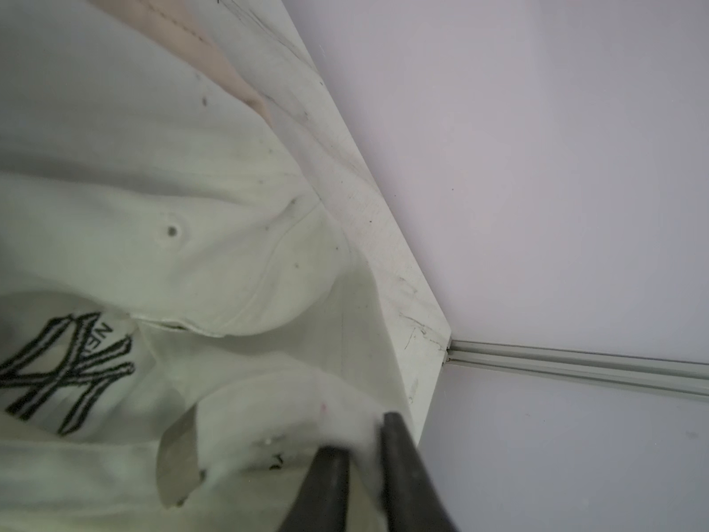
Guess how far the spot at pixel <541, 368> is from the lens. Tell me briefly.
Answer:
About 46 cm.
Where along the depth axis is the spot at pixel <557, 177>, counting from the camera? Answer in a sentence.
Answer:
That's 29 cm.
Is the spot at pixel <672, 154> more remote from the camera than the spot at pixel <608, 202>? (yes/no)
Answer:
no
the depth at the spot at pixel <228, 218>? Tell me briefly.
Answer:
9 cm, roughly.
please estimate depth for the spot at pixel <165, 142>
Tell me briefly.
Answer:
8 cm, roughly.
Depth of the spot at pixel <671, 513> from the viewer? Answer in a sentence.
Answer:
The spot at pixel <671, 513> sits about 31 cm away.
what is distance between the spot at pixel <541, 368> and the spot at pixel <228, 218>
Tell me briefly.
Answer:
Approximately 52 cm.
